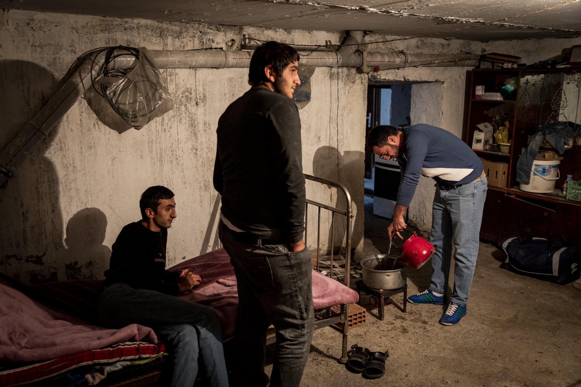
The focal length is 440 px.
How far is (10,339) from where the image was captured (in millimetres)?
2086

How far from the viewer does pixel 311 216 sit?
4.77 meters

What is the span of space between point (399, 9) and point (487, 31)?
6.43 feet

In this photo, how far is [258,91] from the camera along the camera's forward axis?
1.86 meters

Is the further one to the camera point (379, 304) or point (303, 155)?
point (303, 155)

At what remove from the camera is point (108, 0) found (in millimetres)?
2691

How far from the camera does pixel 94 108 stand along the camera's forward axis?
345 cm

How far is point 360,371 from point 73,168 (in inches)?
103

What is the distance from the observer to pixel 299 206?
1.89 m

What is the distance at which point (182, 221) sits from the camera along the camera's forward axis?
13.3 feet

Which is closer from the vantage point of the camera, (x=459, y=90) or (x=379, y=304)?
(x=379, y=304)

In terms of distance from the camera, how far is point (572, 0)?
287cm

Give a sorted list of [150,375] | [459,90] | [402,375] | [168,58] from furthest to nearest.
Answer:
1. [459,90]
2. [168,58]
3. [402,375]
4. [150,375]

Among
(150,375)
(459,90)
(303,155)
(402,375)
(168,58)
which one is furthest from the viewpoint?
(459,90)

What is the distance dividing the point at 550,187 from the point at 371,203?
3057 millimetres

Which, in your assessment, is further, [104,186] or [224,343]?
[104,186]

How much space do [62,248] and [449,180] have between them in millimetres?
3145

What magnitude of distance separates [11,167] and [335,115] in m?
2.97

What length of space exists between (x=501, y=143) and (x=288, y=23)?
3.17m

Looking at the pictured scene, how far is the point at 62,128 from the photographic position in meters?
3.37

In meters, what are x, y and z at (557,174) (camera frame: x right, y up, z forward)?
(3.01, 0.21, 4.98)

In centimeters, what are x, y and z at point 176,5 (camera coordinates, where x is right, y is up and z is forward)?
(-75, 124, 292)

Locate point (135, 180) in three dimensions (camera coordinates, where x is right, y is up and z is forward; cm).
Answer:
(-131, 11, 373)
